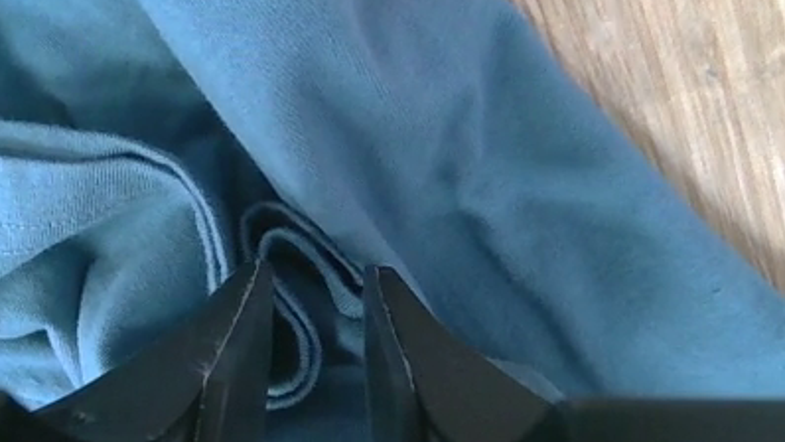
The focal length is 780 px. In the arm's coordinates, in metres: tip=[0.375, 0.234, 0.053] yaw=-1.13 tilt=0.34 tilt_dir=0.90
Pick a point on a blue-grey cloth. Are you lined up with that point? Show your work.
Blue-grey cloth: pixel (36, 68)
Going straight down, the gripper lands at: (319, 251)
Gap right in the picture ≈ -0.065 m
Gap up in the picture ≈ 0.027 m
Picture right, in the arm's axes = (cos(yaw), sin(yaw)) = (cos(-1.13), sin(-1.13)) = (0.427, -0.904)
Picture up, in the arm's axes = (-sin(yaw), cos(yaw)) = (0.904, 0.427)
Move = gap right * picture right + gap up * picture up = -0.065 * (0.427, -0.904) + 0.027 * (0.904, 0.427) = (-0.003, 0.070) m
Goal = tip + move = (0.375, 0.234) + (-0.003, 0.070) = (0.372, 0.304) m
Length of the move = sqrt((-0.003)^2 + 0.070^2) = 0.070 m
Lined up (within 0.02 m)? 0.070 >= 0.02, so no
